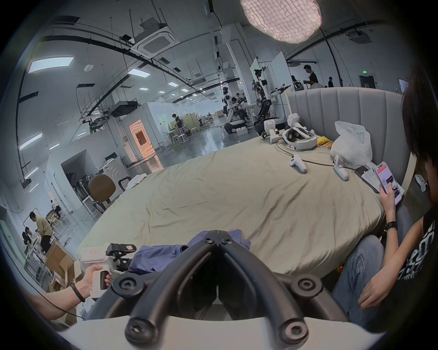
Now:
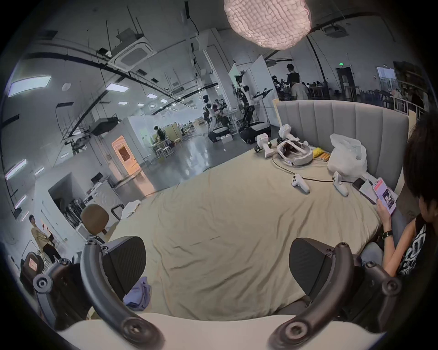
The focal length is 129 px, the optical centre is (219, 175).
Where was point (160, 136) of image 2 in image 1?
[178, 124]
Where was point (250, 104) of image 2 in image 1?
[267, 98]
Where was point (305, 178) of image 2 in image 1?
[304, 160]
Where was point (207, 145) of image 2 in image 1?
[223, 136]
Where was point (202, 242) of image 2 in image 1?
[189, 206]
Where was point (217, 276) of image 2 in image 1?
[193, 237]
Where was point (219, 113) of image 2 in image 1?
[237, 105]
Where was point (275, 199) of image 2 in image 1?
[270, 175]
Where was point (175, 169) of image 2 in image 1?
[188, 156]
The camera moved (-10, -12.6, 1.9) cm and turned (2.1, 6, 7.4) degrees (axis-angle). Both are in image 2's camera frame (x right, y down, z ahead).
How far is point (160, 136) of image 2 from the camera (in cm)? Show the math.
Same point in image 1: (178, 124)
Lens distortion: too large to triangulate
Depth by eye ≈ 631.5 cm
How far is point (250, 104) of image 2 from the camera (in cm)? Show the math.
Same point in image 1: (267, 98)
Lens distortion: too large to triangulate
Depth by eye ≈ 240.1 cm
